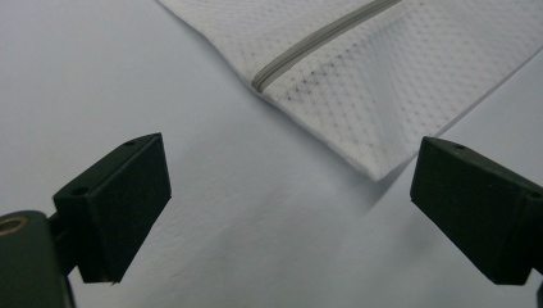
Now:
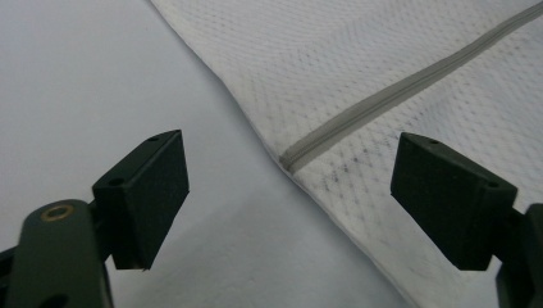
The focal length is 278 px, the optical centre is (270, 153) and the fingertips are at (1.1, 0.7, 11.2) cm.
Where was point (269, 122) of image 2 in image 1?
[241, 57]
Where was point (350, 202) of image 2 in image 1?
[308, 104]
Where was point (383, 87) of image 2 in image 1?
[340, 17]
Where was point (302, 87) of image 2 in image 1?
[270, 28]
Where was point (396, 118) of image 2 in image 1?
[349, 37]
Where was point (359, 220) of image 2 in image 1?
[318, 117]
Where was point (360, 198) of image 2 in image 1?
[316, 100]
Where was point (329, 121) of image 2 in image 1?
[291, 48]
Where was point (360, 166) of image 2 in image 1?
[316, 76]
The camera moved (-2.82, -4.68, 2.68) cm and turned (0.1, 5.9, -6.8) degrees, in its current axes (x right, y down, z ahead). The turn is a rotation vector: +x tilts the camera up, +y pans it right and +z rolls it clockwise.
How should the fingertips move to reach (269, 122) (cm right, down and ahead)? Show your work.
Match in image 1: (241, 57)
Lens distortion: small
Without the rotation = (241, 57) rotated by (-0.1, -5.9, 6.8) degrees = (224, 52)
Disparity in y = 52 - 122 = -70 px
Pixels from centre = 52 - 153 = -101 px
Depth = (focal length * move down - pixels from centre * move ahead) / disparity = (278 * (-4.68) - (-101) * 2.68) / (-70) = (-1301.04 - (-270.68)) / (-70) = -1030.36 / (-70) = 14.7 cm
Right of the camera = (x - centre x) * depth / focal length = (269 - 270) * 14.7 / 278 = -0.1 cm
Down from the camera = (y - centre y) * depth / focal length = (122 - 153) * 14.7 / 278 = -1.6 cm
Offset = (right, down, depth) - fingertips = (-0.1, -1.6, 14.7) - (1.1, 0.7, 11.2) = (-1.2, -2.3, 3.5) cm
Between the fingers? no
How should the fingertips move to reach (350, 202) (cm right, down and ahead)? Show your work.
Match in image 1: (308, 104)
Lens distortion: small
Without the rotation = (308, 104) rotated by (-0.1, -5.9, 6.8) degrees = (285, 108)
Disparity in y = 108 - 202 = -94 px
Pixels from centre = 108 - 153 = -45 px
Depth = (focal length * move down - pixels from centre * move ahead) / disparity = (278 * (-4.68) - (-45) * 2.68) / (-94) = (-1301.04 - (-120.6)) / (-94) = -1180.44 / (-94) = 12.6 cm
Right of the camera = (x - centre x) * depth / focal length = (350 - 270) * 12.6 / 278 = 3.6 cm
Down from the camera = (y - centre y) * depth / focal length = (202 - 153) * 12.6 / 278 = 2.2 cm
Offset = (right, down, depth) - fingertips = (3.6, 2.2, 12.6) - (1.1, 0.7, 11.2) = (2.5, 1.5, 1.4) cm
Between the fingers? no
